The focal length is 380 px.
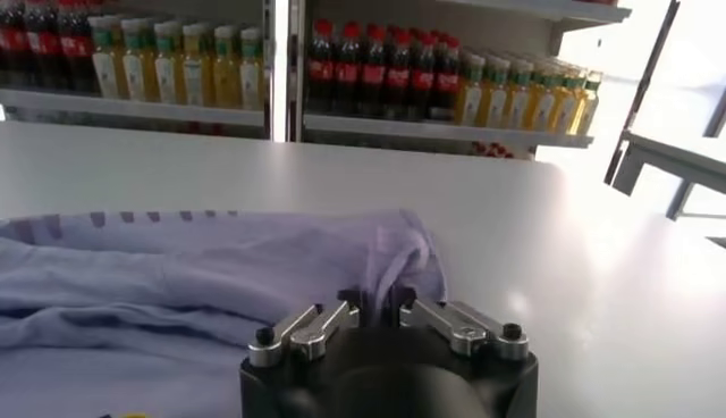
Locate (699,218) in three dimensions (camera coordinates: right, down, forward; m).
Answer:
(1.910, 0.030, 2.148)

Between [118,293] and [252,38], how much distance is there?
0.930 m

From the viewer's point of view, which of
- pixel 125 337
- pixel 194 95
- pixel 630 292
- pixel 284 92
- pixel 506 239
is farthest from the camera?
pixel 194 95

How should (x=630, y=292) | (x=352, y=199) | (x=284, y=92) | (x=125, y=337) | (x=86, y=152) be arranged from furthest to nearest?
(x=284, y=92)
(x=86, y=152)
(x=352, y=199)
(x=630, y=292)
(x=125, y=337)

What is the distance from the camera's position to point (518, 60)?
1103mm

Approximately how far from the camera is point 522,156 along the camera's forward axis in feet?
4.409

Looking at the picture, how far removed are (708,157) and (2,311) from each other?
3.622 feet

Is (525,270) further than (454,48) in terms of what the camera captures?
No

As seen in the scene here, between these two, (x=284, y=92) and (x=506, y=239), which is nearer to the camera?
(x=506, y=239)

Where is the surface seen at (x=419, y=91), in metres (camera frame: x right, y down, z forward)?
(0.145, -0.344, 1.061)

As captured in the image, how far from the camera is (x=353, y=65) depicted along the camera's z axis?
1023mm

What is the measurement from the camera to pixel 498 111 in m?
1.100

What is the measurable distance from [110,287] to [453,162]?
1.450ft

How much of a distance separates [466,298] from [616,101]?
6.061 ft

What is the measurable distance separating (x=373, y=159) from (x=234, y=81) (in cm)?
67.8

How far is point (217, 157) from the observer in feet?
1.518

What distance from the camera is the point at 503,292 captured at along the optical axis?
27.6cm

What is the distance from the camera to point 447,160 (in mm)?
547

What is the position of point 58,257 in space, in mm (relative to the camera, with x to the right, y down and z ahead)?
(-193, 27, 232)

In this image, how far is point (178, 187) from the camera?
1.235ft

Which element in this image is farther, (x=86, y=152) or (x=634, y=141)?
(x=634, y=141)

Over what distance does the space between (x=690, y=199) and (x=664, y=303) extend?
240.4 centimetres

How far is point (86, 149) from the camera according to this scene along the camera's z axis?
17.36 inches
